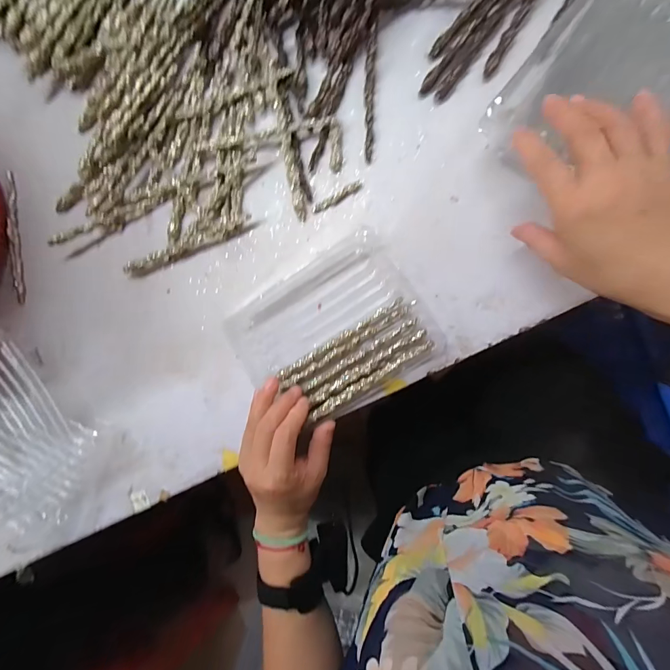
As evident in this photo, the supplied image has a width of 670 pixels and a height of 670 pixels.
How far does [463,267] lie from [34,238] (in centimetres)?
48.4

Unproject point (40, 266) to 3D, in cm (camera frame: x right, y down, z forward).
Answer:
(-34.6, -8.1, 44.4)

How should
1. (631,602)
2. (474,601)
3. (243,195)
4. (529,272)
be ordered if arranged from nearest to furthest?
(631,602) < (474,601) < (529,272) < (243,195)

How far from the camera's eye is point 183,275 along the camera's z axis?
1.367 ft

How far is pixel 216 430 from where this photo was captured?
41.3 centimetres

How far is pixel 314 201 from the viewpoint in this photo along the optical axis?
1.288ft

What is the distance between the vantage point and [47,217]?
1.439 feet

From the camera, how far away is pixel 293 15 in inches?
15.28

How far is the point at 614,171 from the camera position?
254 mm

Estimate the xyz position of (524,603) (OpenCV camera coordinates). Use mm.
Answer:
(110, 156, 220)

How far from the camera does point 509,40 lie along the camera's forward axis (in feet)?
1.177

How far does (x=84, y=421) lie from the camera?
1.418ft

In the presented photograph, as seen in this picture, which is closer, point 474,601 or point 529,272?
point 474,601

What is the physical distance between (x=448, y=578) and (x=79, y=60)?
0.603 metres

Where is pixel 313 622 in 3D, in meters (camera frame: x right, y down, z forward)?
(-0.021, 0.287, 0.378)

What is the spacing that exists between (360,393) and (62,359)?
347mm

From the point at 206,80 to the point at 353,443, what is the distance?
1.977 ft

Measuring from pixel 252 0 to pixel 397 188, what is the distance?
0.246 metres

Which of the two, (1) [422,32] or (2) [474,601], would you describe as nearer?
(2) [474,601]

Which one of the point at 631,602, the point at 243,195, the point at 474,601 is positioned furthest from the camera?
the point at 243,195

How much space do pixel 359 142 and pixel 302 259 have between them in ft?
0.428

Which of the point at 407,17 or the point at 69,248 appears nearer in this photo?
the point at 407,17

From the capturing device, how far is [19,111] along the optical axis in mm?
443
